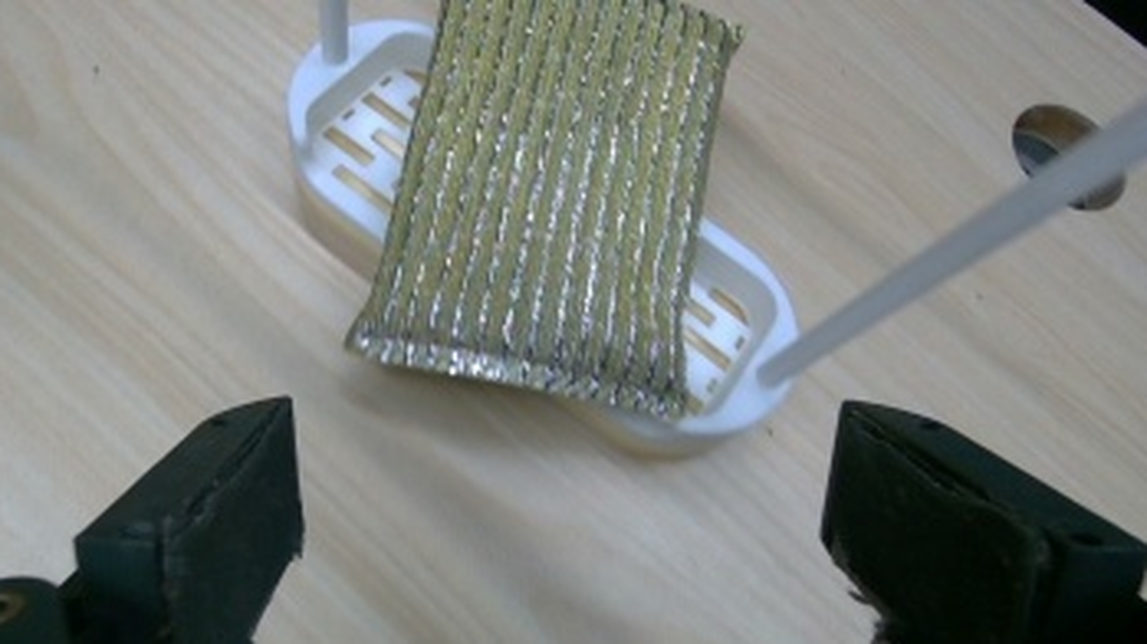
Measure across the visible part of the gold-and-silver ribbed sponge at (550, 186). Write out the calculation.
Physical size ≈ 8.3 cm
Endpoints: (406, 157), (699, 216)
Size in pixels = √((699 − 406)² + (216 − 157)²) = 299 px
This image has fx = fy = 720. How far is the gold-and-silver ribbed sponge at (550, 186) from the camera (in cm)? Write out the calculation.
Depth = focal length × physical size / size in pixels = 720 × 8.3 / 299 = 20.0 cm
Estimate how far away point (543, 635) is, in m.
0.195
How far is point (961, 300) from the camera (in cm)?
25.4
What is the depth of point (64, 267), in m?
0.205
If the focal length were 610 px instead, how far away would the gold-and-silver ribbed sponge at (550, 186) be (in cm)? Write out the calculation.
Depth = focal length × physical size / size in pixels = 610 × 8.3 / 299 = 16.9 cm
